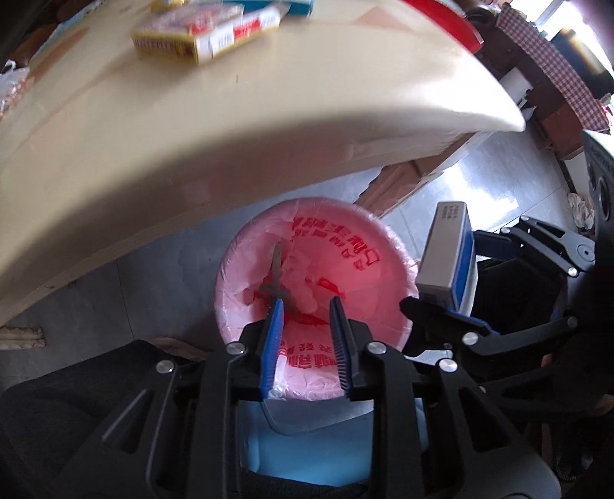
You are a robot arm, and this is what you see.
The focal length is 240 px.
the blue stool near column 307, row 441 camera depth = 270 mm.
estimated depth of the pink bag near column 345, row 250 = 387 mm.
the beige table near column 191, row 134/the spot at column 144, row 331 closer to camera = The beige table near column 191, row 134.
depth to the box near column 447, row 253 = 104 mm.
